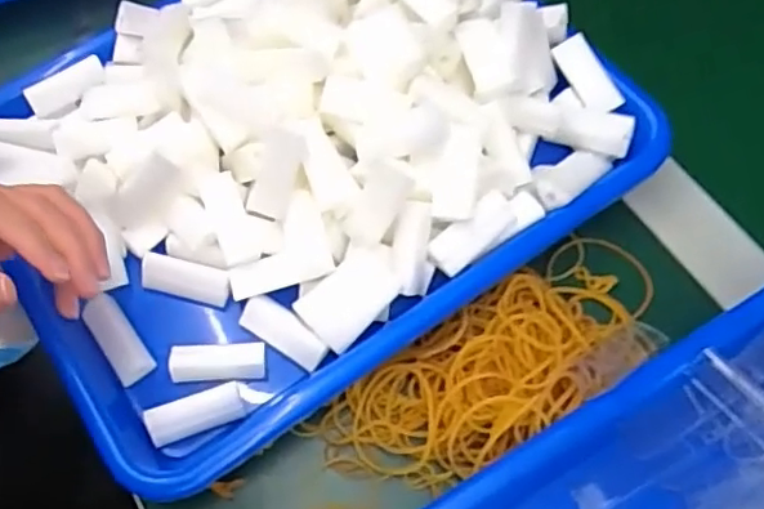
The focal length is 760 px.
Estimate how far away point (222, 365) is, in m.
0.361
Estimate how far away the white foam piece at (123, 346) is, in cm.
37.9
